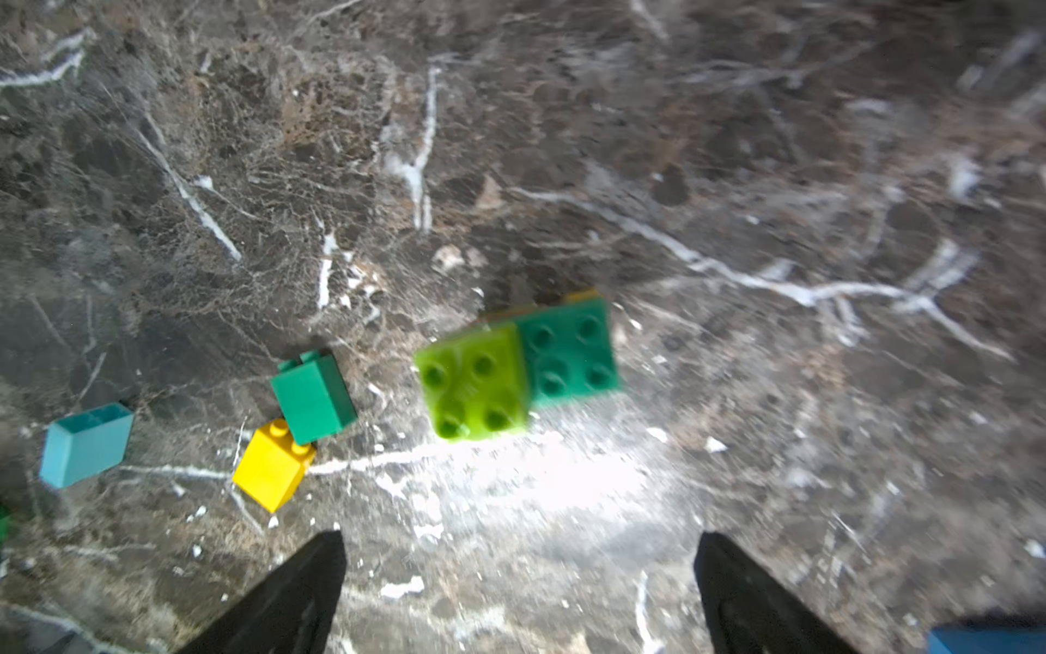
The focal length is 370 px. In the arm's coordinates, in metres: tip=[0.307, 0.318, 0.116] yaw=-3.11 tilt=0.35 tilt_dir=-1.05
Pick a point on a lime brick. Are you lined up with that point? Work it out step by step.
Lime brick: pixel (470, 369)
Going straight down, the gripper lands at: (552, 404)
Gap right in the picture: about -0.019 m
Gap up in the picture: about 0.038 m
Picture right, in the arm's axes = (cos(yaw), sin(yaw)) = (cos(-3.11), sin(-3.11)) = (-1.000, -0.032)
Picture up, in the arm's axes = (-sin(yaw), cos(yaw)) = (0.032, -1.000)
Move = gap right * picture right + gap up * picture up = -0.019 * (-1.000, -0.032) + 0.038 * (0.032, -1.000) = (0.020, -0.037) m
New position = tip + move = (0.307, 0.318) + (0.020, -0.037) = (0.327, 0.281) m
Distance to move = sqrt(0.020^2 + (-0.037)^2) = 0.042 m
Lined up (within 0.02 m)? 0.042 >= 0.02, so no
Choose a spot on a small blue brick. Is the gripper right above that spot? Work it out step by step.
Small blue brick: pixel (89, 437)
Going straight down, the gripper lands at: (552, 404)
Gap right in the picture: about -0.275 m
Gap up in the picture: about -0.027 m
Picture right, in the arm's axes = (cos(yaw), sin(yaw)) = (cos(-3.11), sin(-3.11)) = (-1.000, -0.032)
Picture up, in the arm's axes = (-sin(yaw), cos(yaw)) = (0.032, -1.000)
Move = gap right * picture right + gap up * picture up = -0.275 * (-1.000, -0.032) + (-0.027) * (0.032, -1.000) = (0.274, 0.036) m
New position = tip + move = (0.307, 0.318) + (0.274, 0.036) = (0.581, 0.354) m
Distance to move = sqrt(0.274^2 + 0.036^2) = 0.276 m
Lined up (within 0.02 m)? 0.276 >= 0.02, so no
